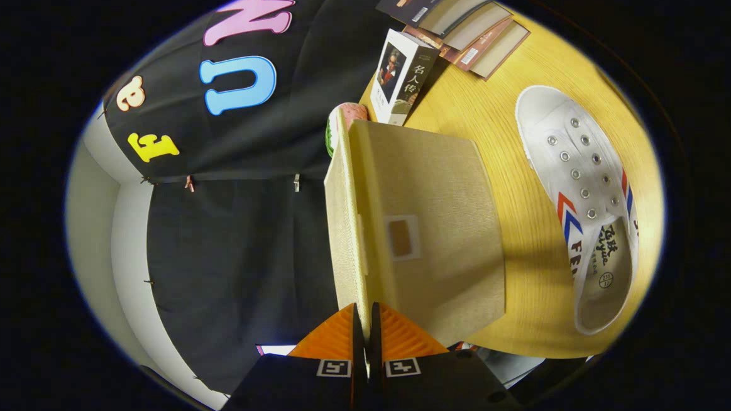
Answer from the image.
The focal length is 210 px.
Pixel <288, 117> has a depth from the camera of 77 cm.
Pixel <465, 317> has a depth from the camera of 17 cm.
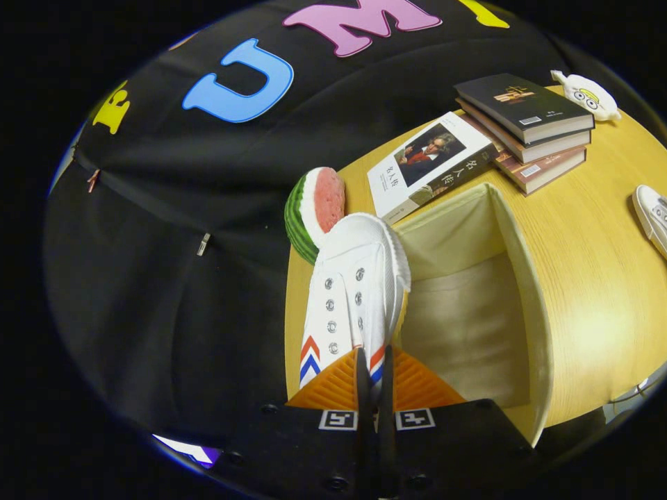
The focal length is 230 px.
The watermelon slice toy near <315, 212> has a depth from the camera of 46 cm.
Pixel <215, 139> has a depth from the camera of 60 cm.
